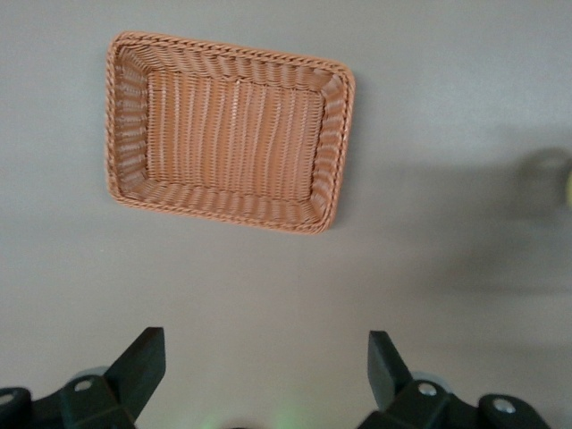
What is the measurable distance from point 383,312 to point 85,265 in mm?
539

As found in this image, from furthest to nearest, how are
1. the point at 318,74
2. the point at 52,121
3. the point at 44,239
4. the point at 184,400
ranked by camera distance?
the point at 184,400
the point at 44,239
the point at 52,121
the point at 318,74

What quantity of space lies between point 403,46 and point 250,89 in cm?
23.8

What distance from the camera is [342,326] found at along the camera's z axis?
623 millimetres

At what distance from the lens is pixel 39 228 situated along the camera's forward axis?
60.1 centimetres

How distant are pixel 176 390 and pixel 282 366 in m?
0.21

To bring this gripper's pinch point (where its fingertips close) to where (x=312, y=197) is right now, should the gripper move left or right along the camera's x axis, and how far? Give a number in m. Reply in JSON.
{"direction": "right", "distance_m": 0.049}

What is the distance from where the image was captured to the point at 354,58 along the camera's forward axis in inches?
20.46

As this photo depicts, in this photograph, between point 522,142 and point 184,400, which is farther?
point 184,400

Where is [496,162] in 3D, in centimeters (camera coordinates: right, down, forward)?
(33.1, -8.9, 54.7)

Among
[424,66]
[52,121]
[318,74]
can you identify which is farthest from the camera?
[52,121]

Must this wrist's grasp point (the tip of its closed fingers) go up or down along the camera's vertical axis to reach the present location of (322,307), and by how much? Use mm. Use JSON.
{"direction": "down", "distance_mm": 95}

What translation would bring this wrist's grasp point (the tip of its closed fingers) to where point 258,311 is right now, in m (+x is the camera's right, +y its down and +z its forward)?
(-0.044, 0.105, 0.458)

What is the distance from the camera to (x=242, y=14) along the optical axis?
51.2cm

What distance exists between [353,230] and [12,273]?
0.62m

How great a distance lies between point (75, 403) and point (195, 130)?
1.644ft

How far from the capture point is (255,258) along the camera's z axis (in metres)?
0.60

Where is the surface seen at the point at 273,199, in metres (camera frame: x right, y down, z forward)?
(-0.024, -0.031, 0.573)

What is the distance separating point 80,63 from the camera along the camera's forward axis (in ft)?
1.76

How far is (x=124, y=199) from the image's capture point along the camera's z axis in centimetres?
52.4

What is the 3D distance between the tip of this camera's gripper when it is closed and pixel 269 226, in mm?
368

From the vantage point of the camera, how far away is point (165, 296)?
62.2cm

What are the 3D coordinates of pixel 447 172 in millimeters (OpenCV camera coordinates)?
(255, -73, 554)

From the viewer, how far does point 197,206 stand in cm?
54.1

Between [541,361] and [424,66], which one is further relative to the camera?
[541,361]

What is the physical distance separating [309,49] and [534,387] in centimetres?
71.8
